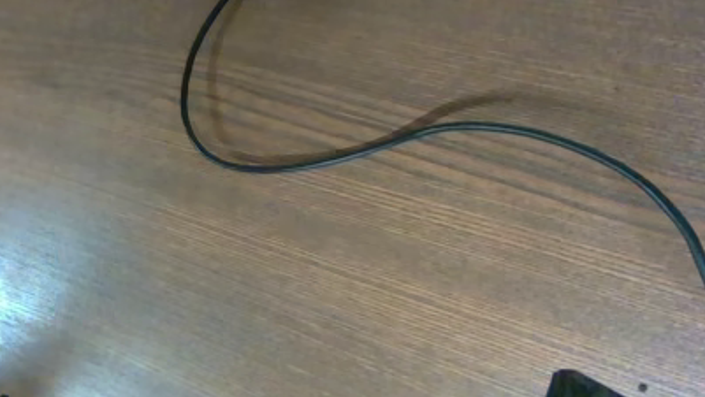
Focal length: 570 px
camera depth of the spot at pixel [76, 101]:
38.9 centimetres
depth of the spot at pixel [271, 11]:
35.9 centimetres
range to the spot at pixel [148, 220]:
37.0 centimetres
